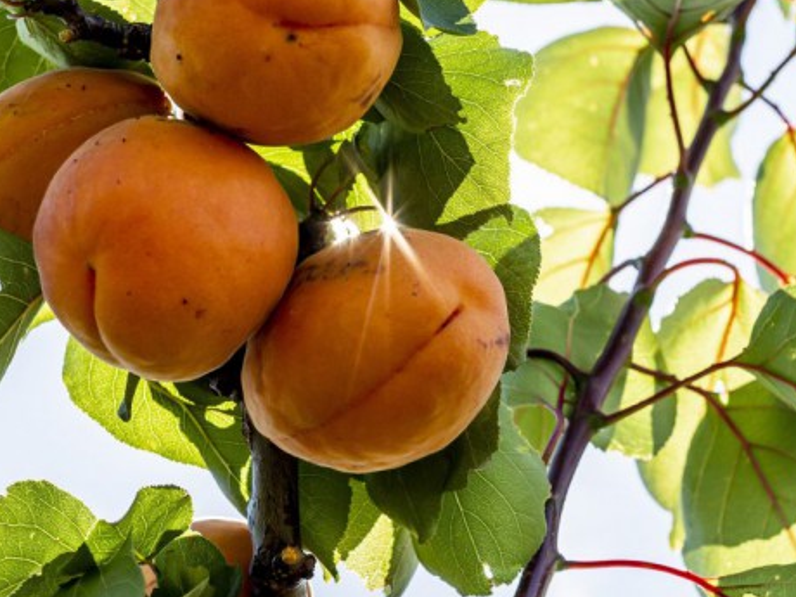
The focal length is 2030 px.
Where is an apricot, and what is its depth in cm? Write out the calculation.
Position in the image: (165, 246)
Edges: (37, 263), (296, 229)
Apparent size = √((296 - 37)² + (263 - 229)²) = 261 px
Real size ≈ 4.5 cm
Distance = focal length · real size / apparent size = 2030 · 4.5 / 261 = 35.0 cm
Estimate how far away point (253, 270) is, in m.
0.350
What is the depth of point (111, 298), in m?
0.345
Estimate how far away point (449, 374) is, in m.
0.351
